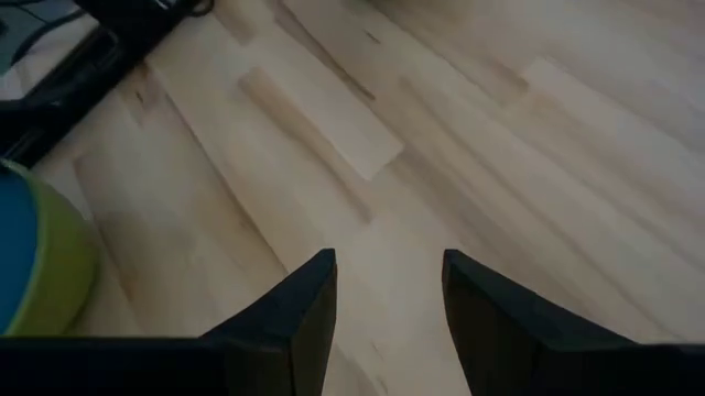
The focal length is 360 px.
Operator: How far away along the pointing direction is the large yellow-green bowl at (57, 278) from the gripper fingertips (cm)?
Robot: 14.9 cm or so.
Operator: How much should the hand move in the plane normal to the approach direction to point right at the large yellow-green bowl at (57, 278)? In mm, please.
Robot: Move 251 mm to the left and 104 mm down.
